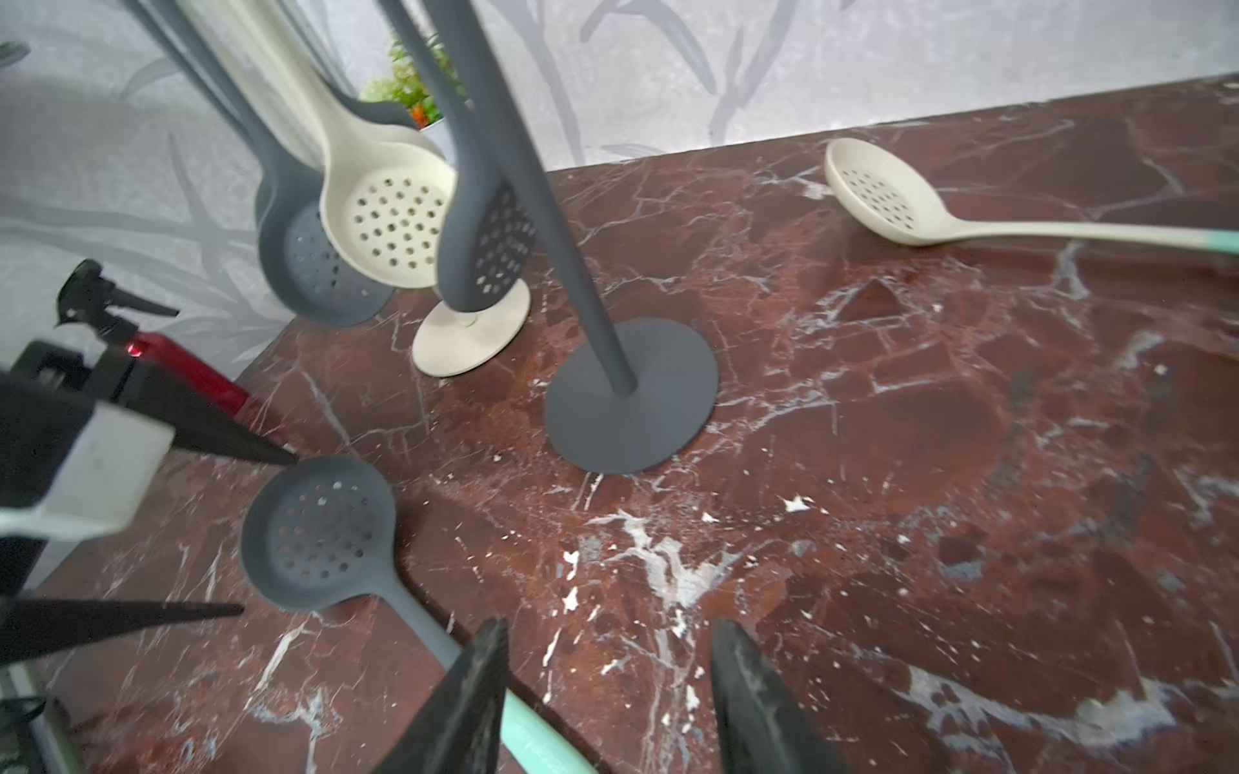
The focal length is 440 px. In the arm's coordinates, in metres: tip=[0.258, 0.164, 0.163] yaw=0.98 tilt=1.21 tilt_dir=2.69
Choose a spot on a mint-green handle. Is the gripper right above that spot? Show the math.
Mint-green handle: pixel (535, 743)
Going straight down, the gripper lands at: (720, 727)
Gap right in the image ≈ -0.089 m
Gap up in the image ≈ -0.006 m
Image right, in the arm's axes = (cos(yaw), sin(yaw)) = (cos(0.98), sin(0.98)) = (0.557, 0.830)
Image up, in the arm's axes = (-sin(yaw), cos(yaw)) = (-0.830, 0.557)
Move = gap right × image right + gap up × image up = -0.089 × (0.557, 0.830) + (-0.006) × (-0.830, 0.557) = (-0.045, -0.077) m
Goal = tip + move = (0.258, 0.164) + (-0.045, -0.077) = (0.213, 0.087) m
Length of the move = √((-0.045)² + (-0.077)²) = 0.089 m
Lined up (within 0.02 m)? 0.089 ≥ 0.02, so no
